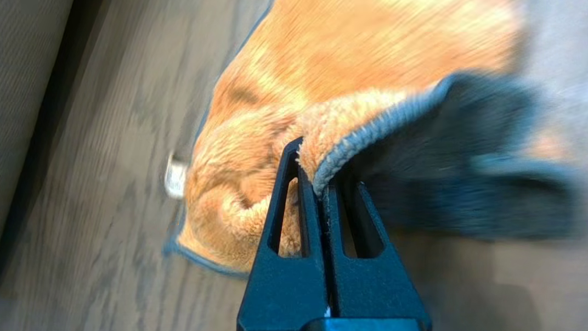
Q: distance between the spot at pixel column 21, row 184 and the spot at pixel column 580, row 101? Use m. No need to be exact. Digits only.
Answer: 0.50
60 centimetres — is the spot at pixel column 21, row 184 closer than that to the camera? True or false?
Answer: true
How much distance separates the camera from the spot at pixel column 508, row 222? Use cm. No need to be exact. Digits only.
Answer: 14
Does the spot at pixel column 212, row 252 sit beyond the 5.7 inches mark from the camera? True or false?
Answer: true
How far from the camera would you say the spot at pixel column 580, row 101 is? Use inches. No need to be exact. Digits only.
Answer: 5
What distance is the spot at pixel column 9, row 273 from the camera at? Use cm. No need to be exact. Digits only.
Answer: 40
